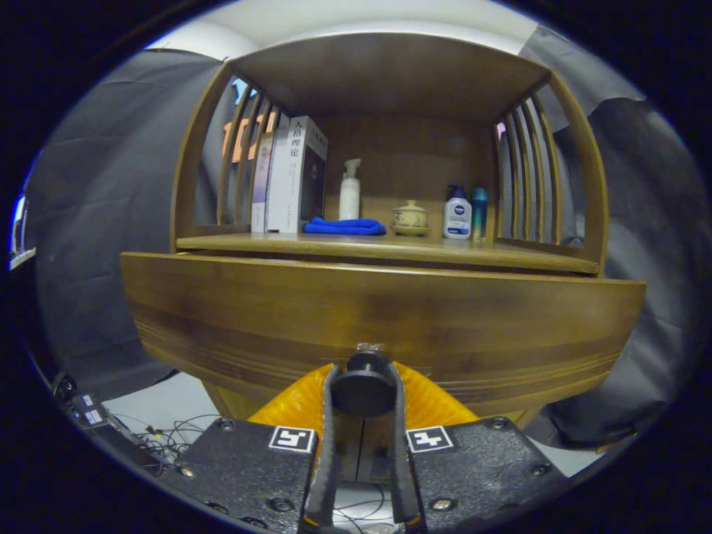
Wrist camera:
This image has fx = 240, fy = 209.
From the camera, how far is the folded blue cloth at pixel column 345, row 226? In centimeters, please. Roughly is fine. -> I'd estimate 42 cm.
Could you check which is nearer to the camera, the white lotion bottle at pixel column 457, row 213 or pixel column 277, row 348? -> Pixel column 277, row 348 is closer to the camera.
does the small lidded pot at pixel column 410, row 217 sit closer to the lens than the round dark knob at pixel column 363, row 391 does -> No
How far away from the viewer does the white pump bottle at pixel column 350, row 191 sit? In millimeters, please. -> Estimated at 506 mm.
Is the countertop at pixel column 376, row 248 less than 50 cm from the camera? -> Yes
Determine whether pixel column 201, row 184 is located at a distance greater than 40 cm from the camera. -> Yes
